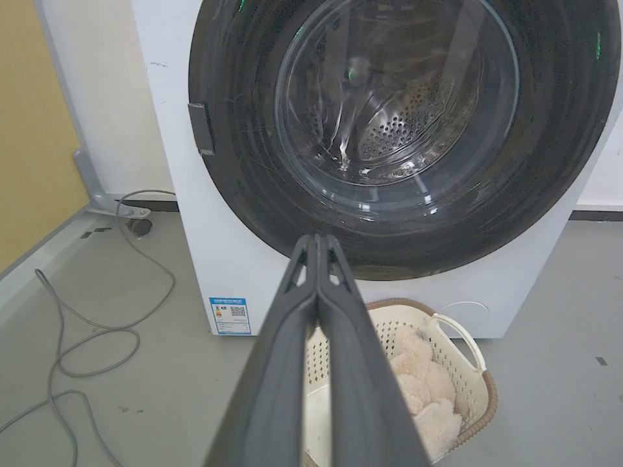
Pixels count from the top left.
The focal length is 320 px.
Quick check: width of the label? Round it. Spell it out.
seven centimetres
